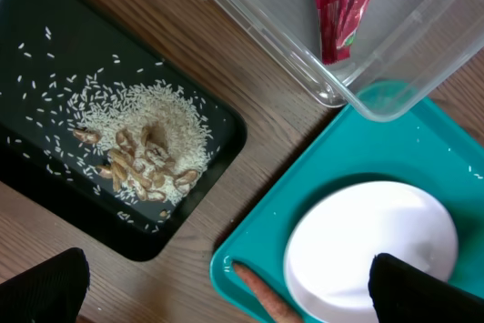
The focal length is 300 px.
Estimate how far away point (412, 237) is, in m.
0.327
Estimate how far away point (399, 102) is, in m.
0.202
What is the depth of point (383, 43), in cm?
28.1
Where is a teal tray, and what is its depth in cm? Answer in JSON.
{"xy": [416, 150], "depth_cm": 30.9}
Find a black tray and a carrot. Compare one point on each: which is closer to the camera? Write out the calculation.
Black tray: at (88, 37), depth ≈ 27.8 cm
Carrot: at (272, 301), depth ≈ 33.9 cm
Compare the depths: 27.8 < 33.9
Closer to the camera: black tray
